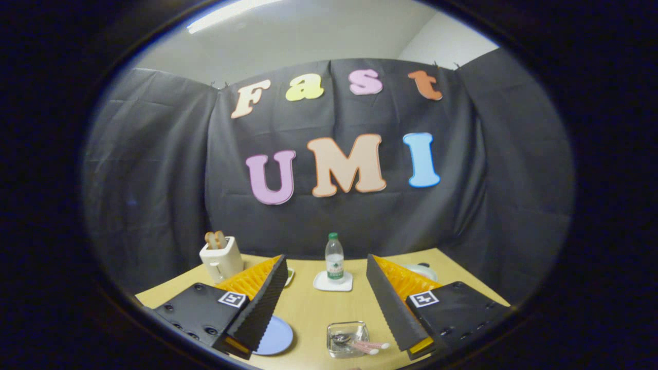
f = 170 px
Depth estimate for pixel (215,228), please. I need it in cm. Roughly is fine. Answer: Approximately 88 centimetres
So is pixel (436,106) further from the camera than 30 centimetres, would you say? Answer: Yes
Tell me the distance from the viewpoint to pixel (425,235). I need it in cm. Roughly is fine. Answer: Approximately 71 centimetres
Tell me the distance from the viewpoint to pixel (415,251). I need it in cm. Roughly is fine. Answer: Approximately 72 centimetres
In this picture, how far from the camera is pixel (190,191)? I need it in cm. Roughly is fine. Answer: Approximately 78 centimetres
